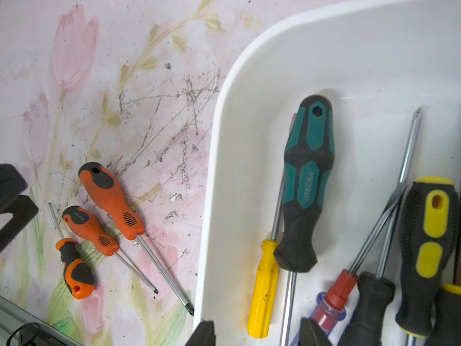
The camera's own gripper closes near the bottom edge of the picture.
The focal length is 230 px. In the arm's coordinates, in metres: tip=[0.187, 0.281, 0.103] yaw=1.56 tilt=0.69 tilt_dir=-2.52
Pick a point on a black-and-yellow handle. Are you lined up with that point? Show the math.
Black-and-yellow handle: at (430, 210)
Going straight down, the gripper lands at: (307, 281)
Offset right in the picture ≈ 0.072 m
Offset up in the picture ≈ 0.049 m
Picture right, in the arm's axes = (cos(yaw), sin(yaw)) = (cos(1.56), sin(1.56)) = (0.011, 1.000)
Picture up, in the arm's axes = (-sin(yaw), cos(yaw)) = (-1.000, 0.011)
Move = offset right * picture right + offset up * picture up = 0.072 * (0.011, 1.000) + 0.049 * (-1.000, 0.011) = (-0.048, 0.073) m
Target = tip + move = (0.187, 0.281) + (-0.048, 0.073) = (0.139, 0.354) m
Length of the move = sqrt((-0.048)^2 + 0.073^2) = 0.087 m
Lined up (within 0.02 m)? 0.087 >= 0.02, so no
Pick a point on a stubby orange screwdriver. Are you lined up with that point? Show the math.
Stubby orange screwdriver: at (82, 221)
Going straight down, the gripper lands at: (307, 281)
Offset right in the picture ≈ -0.262 m
Offset up in the picture ≈ 0.038 m
Picture right, in the arm's axes = (cos(yaw), sin(yaw)) = (cos(1.56), sin(1.56)) = (0.011, 1.000)
Picture up, in the arm's axes = (-sin(yaw), cos(yaw)) = (-1.000, 0.011)
Move = offset right * picture right + offset up * picture up = -0.262 * (0.011, 1.000) + 0.038 * (-1.000, 0.011) = (-0.041, -0.262) m
Target = tip + move = (0.187, 0.281) + (-0.041, -0.262) = (0.146, 0.019) m
Length of the move = sqrt((-0.041)^2 + (-0.262)^2) = 0.265 m
Lined up (within 0.02 m)? 0.265 >= 0.02, so no
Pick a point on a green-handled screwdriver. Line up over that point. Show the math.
Green-handled screwdriver: at (309, 147)
Going straight down, the gripper lands at: (307, 281)
Offset right in the picture ≈ 0.010 m
Offset up in the picture ≈ 0.085 m
Picture right, in the arm's axes = (cos(yaw), sin(yaw)) = (cos(1.56), sin(1.56)) = (0.011, 1.000)
Picture up, in the arm's axes = (-sin(yaw), cos(yaw)) = (-1.000, 0.011)
Move = offset right * picture right + offset up * picture up = 0.010 * (0.011, 1.000) + 0.085 * (-1.000, 0.011) = (-0.085, 0.011) m
Target = tip + move = (0.187, 0.281) + (-0.085, 0.011) = (0.102, 0.292) m
Length of the move = sqrt((-0.085)^2 + 0.011^2) = 0.086 m
Already lined up (within 0.02 m)? 0.086 >= 0.02, so no
